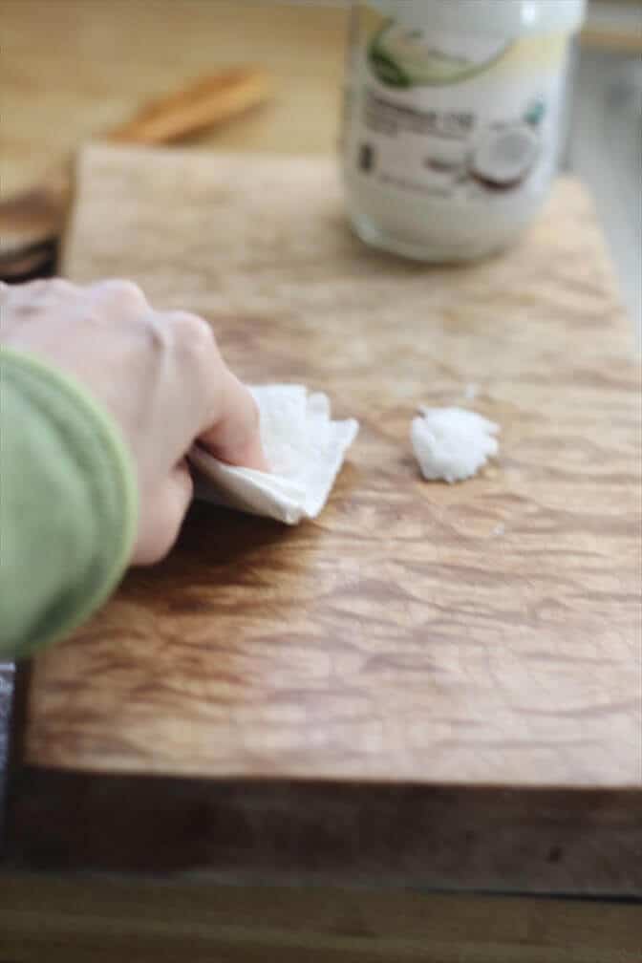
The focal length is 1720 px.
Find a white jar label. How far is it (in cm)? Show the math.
Location: (452, 110)
Edges: (348, 96), (559, 125)
Span in the image = √((559 - 348)² + (125 - 96)²) = 213 px
True span ≈ 8.3 cm
Depth = focal length · true span / span in the image = 1720 · 8.3 / 213 = 67.0 cm
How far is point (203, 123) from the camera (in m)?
0.82
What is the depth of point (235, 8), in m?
0.95
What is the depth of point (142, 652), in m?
0.52
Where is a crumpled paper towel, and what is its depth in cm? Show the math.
Location: (286, 456)
Edges: (219, 503), (353, 418)
Span in the image = √((353 - 219)² + (503 - 418)²) = 159 px
True span ≈ 5.4 cm
Depth = focal length · true span / span in the image = 1720 · 5.4 / 159 = 58.4 cm
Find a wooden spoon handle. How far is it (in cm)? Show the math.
Location: (197, 108)
Edges: (108, 139), (267, 79)
Span in the image = √((267 - 108)² + (139 - 79)²) = 170 px
True span ≈ 8.2 cm
Depth = focal length · true span / span in the image = 1720 · 8.2 / 170 = 83.0 cm
